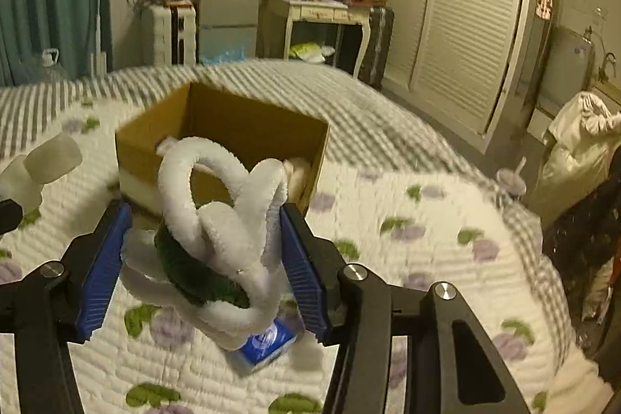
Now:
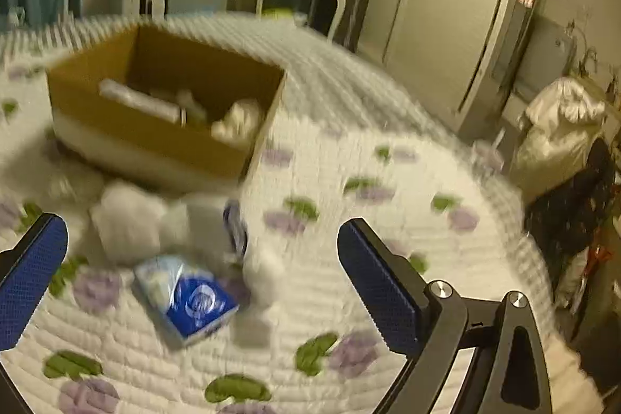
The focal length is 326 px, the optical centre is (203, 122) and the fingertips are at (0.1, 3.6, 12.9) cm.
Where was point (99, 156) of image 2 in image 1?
[163, 210]
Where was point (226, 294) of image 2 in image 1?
[285, 327]
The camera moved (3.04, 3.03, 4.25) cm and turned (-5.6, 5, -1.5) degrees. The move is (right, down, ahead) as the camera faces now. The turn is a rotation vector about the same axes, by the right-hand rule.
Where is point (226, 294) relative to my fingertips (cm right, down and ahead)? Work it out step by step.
In image 1: (285, 327)
Lens distortion: too large to triangulate
Depth by eye ~ 23.3 cm
Right of the camera ~ 1.8 cm
Down from the camera ~ 13.6 cm
From the fingertips = (right, down, depth) - fingertips = (1.8, 13.6, 23.3) - (0.1, 3.6, 12.9) = (1.7, 10.0, 10.4) cm
Between the fingers? no
